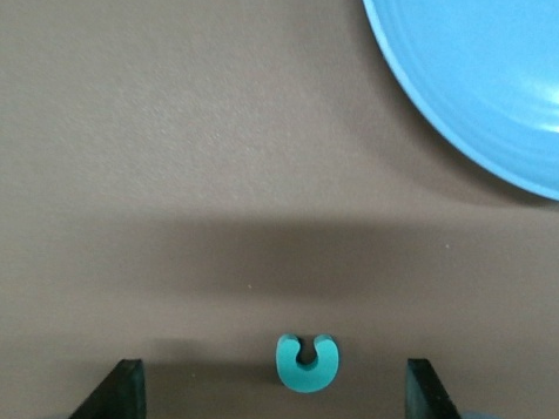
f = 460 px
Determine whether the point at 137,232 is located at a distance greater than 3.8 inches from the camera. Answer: yep
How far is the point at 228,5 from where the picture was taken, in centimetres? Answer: It's about 18.0 centimetres away.
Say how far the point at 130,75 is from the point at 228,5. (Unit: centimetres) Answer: It's about 4.8 centimetres.
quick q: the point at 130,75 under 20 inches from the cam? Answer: yep
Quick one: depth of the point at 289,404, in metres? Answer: 0.190 metres.
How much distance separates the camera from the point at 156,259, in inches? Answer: Roughly 7.3 inches from the viewpoint.
